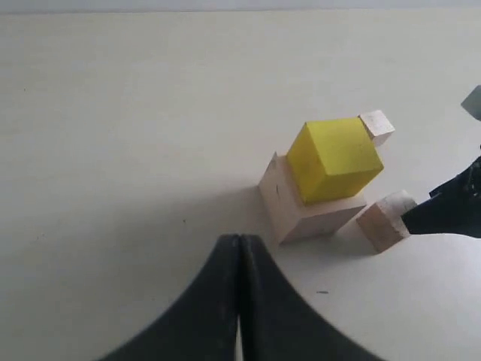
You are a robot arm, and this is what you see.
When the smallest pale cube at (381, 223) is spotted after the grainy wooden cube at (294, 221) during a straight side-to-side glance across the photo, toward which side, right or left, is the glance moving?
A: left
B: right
B
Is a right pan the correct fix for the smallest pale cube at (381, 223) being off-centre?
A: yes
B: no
A
